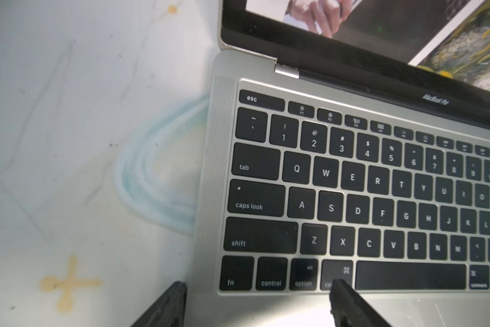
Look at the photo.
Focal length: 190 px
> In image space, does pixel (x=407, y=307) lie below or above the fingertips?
Below
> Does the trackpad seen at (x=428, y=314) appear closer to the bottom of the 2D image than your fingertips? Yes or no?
Yes
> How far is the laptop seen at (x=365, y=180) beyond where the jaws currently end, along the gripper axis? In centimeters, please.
About 4.4 cm
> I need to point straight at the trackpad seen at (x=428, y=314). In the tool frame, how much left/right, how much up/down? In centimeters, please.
11.6 cm to the right / 4.7 cm down
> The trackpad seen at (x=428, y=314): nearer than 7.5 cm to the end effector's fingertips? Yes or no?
No
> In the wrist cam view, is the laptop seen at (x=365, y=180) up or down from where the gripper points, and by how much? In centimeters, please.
3.2 cm up
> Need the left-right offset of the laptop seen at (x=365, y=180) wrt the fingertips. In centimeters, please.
6.9 cm to the right
